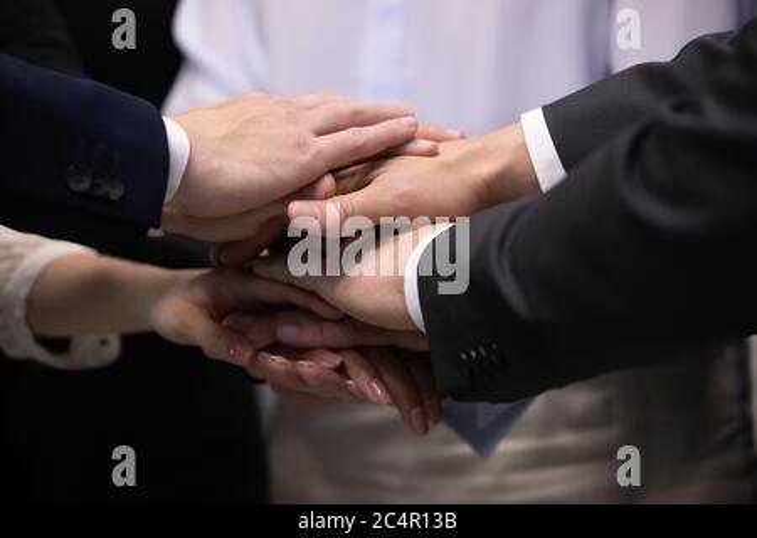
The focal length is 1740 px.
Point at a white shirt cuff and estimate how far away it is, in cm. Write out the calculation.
Location: (412, 279)
Endpoints: (412, 321), (434, 231)
Size in the image = sqrt((434 - 412)^2 + (321 - 231)^2) = 93 px
Actual size ≈ 7.0 cm
Distance from the camera = focal length * actual size / size in the image = 1740 * 7.0 / 93 = 131.0 cm
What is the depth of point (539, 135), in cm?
137.0
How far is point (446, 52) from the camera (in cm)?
155.4
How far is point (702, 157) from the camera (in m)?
1.128
